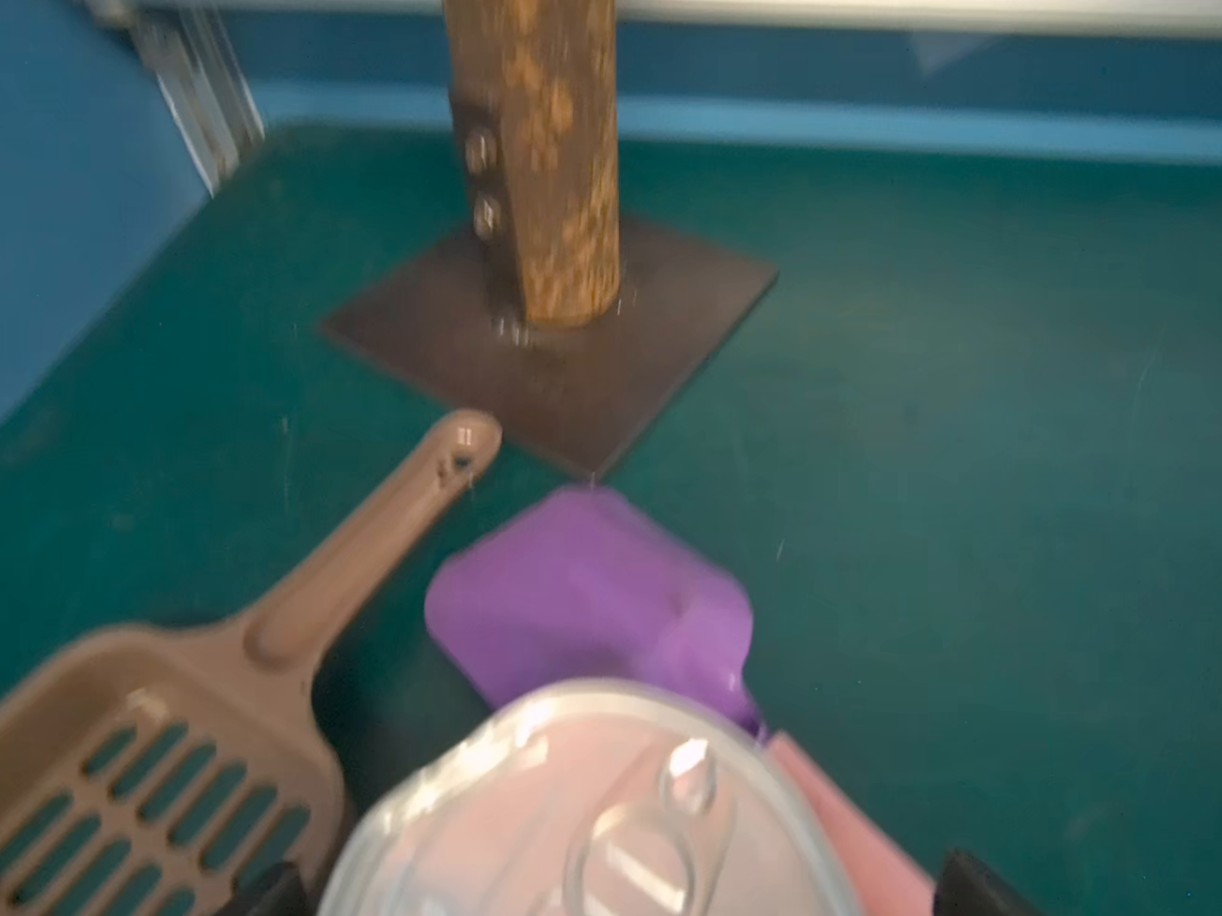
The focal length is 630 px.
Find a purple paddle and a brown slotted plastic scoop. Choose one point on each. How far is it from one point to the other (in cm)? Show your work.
Purple paddle: at (584, 602), depth ≈ 15.9 cm
Brown slotted plastic scoop: at (49, 827), depth ≈ 14.5 cm
Difference in the image plane ≈ 13.2 cm
Depth difference = 15.9 - 14.5 = 1.4 cm
Distance = √(difference in the image plane² + depth difference²) = √(13.2² + 1.4²) = 13.3 cm
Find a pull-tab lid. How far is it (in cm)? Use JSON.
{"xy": [595, 876], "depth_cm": 8.8}
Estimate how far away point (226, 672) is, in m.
0.148
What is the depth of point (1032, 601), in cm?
18.3
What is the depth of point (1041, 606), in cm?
18.2
